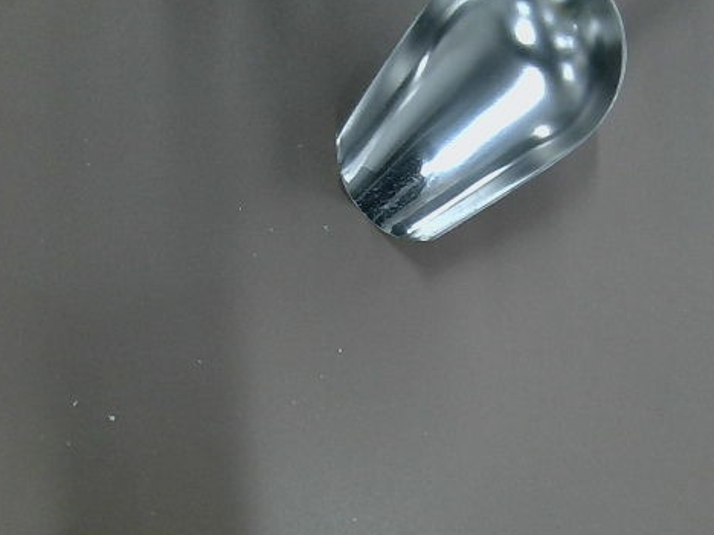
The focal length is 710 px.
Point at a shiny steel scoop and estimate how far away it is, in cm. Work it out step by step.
Location: (502, 78)
Edge pixels: (418, 17), (579, 142)
Size in the image = √((579 − 418)² + (142 − 17)²) = 204 px
Actual size ≈ 9.7 cm
Depth = focal length × actual size / size in the image = 710 × 9.7 / 204 = 33.8 cm
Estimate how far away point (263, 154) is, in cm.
35.9
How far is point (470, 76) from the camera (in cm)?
34.2
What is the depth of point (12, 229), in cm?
35.2
